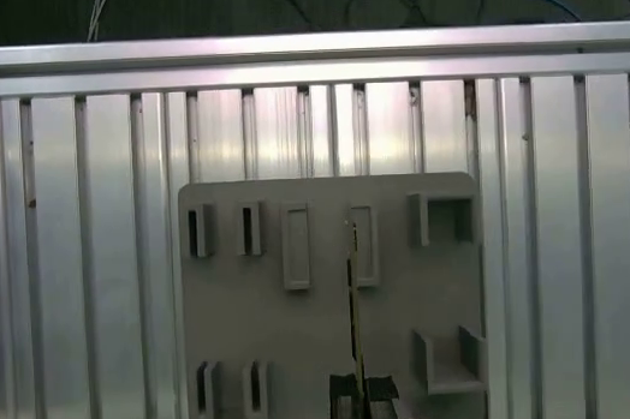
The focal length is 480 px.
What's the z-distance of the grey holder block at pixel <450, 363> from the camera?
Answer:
0.330 meters
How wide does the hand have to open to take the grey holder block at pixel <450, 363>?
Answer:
0.049 meters
